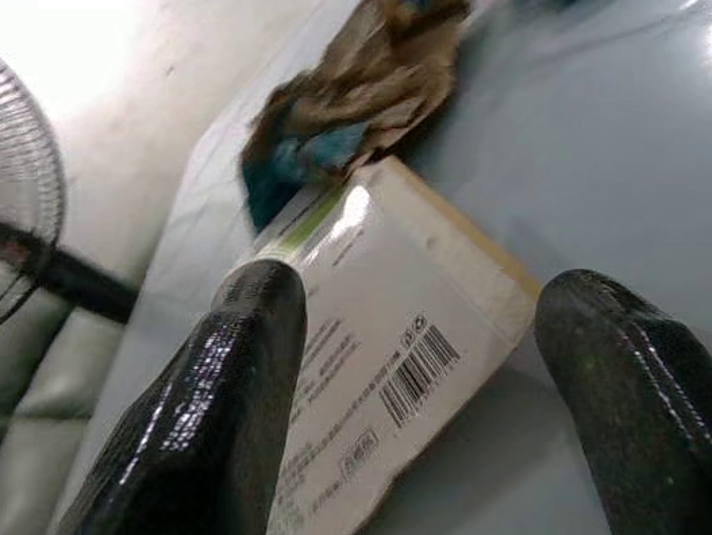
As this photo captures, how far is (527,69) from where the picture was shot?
186mm

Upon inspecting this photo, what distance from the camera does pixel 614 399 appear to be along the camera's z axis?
0.254 feet

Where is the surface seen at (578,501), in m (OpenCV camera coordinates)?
(0.036, 0.038, 0.088)

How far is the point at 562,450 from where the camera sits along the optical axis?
0.10 meters

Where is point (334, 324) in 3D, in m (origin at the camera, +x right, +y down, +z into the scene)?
(-0.006, 0.017, 0.162)

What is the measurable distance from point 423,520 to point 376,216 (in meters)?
0.09

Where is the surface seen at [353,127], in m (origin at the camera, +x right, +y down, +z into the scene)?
(-0.001, -0.058, 0.226)

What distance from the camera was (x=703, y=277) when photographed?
9.3 centimetres

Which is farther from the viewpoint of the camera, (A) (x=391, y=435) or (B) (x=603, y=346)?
(A) (x=391, y=435)

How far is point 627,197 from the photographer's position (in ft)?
0.39

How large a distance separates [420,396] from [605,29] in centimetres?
12.7

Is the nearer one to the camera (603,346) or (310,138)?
(603,346)

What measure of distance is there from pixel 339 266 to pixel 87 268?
0.66 m

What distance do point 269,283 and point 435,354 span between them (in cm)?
4.9

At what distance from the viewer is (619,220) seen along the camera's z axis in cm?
11.6

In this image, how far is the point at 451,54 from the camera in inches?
8.90

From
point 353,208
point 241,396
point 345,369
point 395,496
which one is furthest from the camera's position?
point 353,208

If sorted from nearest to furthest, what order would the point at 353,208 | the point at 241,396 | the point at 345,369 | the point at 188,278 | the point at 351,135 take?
the point at 241,396, the point at 345,369, the point at 353,208, the point at 351,135, the point at 188,278

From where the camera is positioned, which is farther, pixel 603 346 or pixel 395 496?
pixel 395 496

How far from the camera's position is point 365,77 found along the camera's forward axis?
0.24m

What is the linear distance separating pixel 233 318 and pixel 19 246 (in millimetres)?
744

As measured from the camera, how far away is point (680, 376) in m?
0.07

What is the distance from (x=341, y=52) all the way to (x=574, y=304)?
0.19 meters
